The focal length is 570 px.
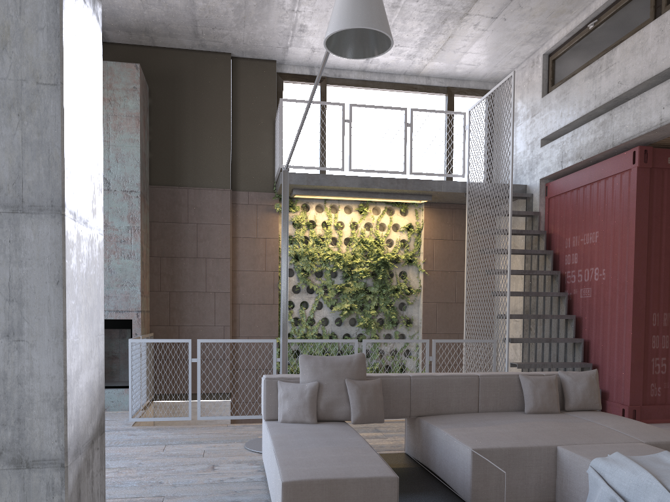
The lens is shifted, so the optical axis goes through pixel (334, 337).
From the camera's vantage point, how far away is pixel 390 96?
30.0 ft

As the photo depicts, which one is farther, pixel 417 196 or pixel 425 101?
pixel 425 101

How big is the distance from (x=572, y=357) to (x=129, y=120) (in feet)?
21.3

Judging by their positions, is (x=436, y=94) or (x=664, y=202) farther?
(x=436, y=94)

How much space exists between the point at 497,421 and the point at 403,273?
514cm

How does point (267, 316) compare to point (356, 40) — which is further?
point (267, 316)

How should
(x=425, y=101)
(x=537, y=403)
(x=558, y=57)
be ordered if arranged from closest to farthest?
(x=537, y=403), (x=558, y=57), (x=425, y=101)

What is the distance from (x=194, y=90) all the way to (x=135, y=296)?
3.21m

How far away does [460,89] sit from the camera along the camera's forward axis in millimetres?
9300

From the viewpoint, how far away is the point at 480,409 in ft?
16.4

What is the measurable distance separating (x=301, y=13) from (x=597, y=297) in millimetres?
5152

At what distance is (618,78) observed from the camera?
256 inches

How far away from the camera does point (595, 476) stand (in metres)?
3.40

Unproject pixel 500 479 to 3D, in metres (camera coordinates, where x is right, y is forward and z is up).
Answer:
(1.11, 3.84, -0.95)

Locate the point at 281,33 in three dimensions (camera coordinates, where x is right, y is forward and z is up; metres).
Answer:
(-0.73, 7.82, 4.14)

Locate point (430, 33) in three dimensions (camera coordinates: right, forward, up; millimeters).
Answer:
(1292, 7786, 4126)

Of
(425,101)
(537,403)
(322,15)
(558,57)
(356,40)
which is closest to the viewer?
(356,40)

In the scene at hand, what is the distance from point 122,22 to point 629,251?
6.99 m

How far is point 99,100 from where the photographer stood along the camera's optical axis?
205 centimetres

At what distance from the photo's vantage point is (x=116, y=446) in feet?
18.4

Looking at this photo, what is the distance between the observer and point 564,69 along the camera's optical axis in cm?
774

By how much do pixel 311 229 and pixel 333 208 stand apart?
22.3 inches

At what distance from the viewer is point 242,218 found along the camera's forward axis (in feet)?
28.4
